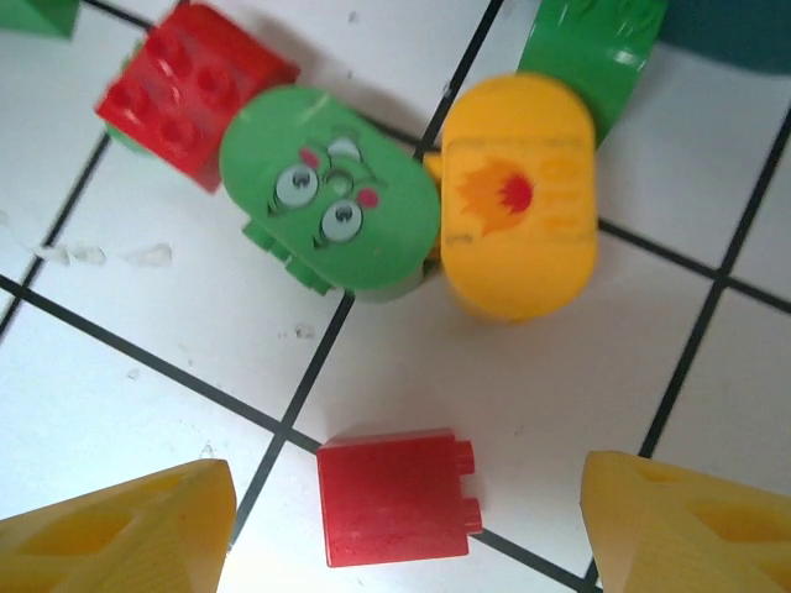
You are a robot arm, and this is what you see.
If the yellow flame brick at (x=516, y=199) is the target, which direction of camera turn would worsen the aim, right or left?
left
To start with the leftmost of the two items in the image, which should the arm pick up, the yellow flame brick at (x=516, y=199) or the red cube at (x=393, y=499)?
the red cube
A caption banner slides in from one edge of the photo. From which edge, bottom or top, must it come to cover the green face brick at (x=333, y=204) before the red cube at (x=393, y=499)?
top
